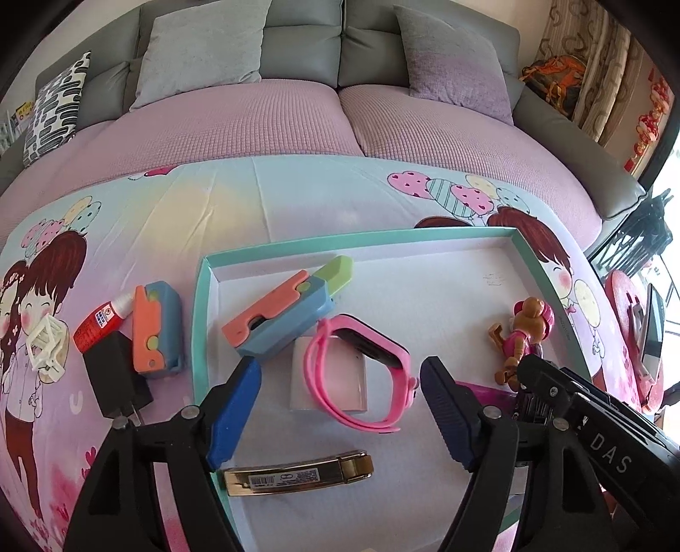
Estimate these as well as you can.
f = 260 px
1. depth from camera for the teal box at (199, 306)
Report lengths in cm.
Approximately 14.7 centimeters.
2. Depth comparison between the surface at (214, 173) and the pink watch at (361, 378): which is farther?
The surface at (214, 173).
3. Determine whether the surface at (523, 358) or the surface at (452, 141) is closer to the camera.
The surface at (523, 358).
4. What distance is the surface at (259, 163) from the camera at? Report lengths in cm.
Approximately 27.3 centimeters.
